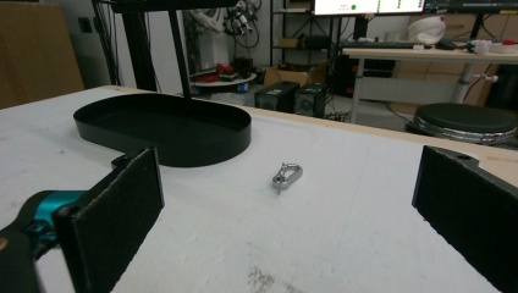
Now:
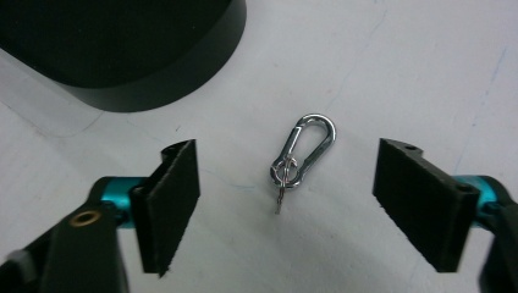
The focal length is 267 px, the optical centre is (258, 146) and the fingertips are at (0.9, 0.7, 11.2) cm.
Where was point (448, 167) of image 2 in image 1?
[355, 180]
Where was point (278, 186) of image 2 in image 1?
[277, 186]
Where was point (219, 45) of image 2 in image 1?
[238, 142]
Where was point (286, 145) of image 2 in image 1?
[279, 173]
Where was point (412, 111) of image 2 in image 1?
[335, 164]
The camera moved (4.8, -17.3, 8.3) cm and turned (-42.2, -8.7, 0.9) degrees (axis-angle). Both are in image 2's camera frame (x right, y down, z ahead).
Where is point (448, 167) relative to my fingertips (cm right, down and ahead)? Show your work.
In image 1: (355, 180)
Lens distortion: small
Corrected for the turn = (355, 180) rotated by (42.2, 8.7, -0.9) degrees = (433, -50)
Shift in y = -50 − 167 = -217 px
Pixels from centre = -50 − 146 = -196 px
Depth = (focal length × move down − pixels from centre × move ahead) / shift = (267 × (-17.3) − (-196) × 8.3) / (-217) = (-4619.1 − (-1626.8)) / (-217) = -2992.3 / (-217) = 13.8 cm
Right of the camera ≈ 10.0 cm
Down from the camera ≈ 1.1 cm
Offset = (right, down, depth) − fingertips = (10.0, 1.1, 13.8) − (0.9, 0.7, 11.2) = (9.1, 0.4, 2.6) cm
Between the fingers? no
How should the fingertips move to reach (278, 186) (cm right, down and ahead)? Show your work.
In image 1: (277, 186)
Lens distortion: small
Corrected for the turn = (277, 186) rotated by (42.2, 8.7, -0.9) degrees = (327, -35)
Shift in y = -35 − 186 = -221 px
Pixels from centre = -35 − 146 = -181 px
Depth = (focal length × move down − pixels from centre × move ahead) / shift = (267 × (-17.3) − (-181) × 8.3) / (-221) = (-4619.1 − (-1502.3)) / (-221) = -3116.8 / (-221) = 14.1 cm
Right of the camera = (x − centre x) × depth / focal length = (278 − 258) × 14.1 / 267 = 1.1 cm
Down from the camera = (y − centre y) × depth / focal length = (186 − 146) × 14.1 / 267 = 2.1 cm
Offset = (right, down, depth) − fingertips = (1.1, 2.1, 14.1) − (0.9, 0.7, 11.2) = (0.2, 1.4, 2.9) cm
Between the fingers? no
